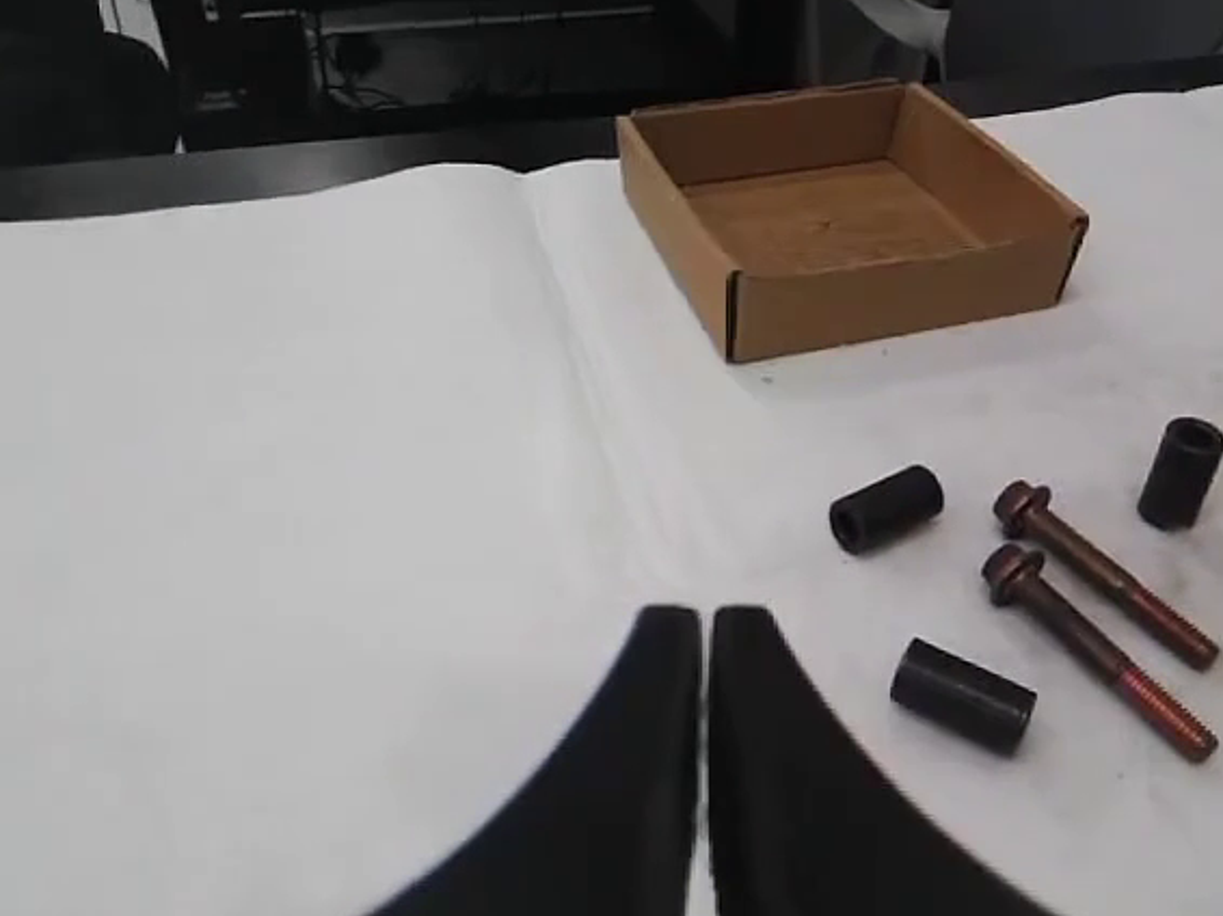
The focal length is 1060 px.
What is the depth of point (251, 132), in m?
1.471
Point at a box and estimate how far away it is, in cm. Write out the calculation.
Location: (908, 288)
Edges: (650, 241), (1060, 192)
Span in the image = √((1060 − 650)² + (241 − 192)²) = 413 px
Real span ≈ 16.8 cm
Depth = focal length × real span ÷ span in the image = 1060 × 16.8 ÷ 413 = 43.1 cm
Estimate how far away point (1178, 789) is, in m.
0.261
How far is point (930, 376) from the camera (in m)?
0.396
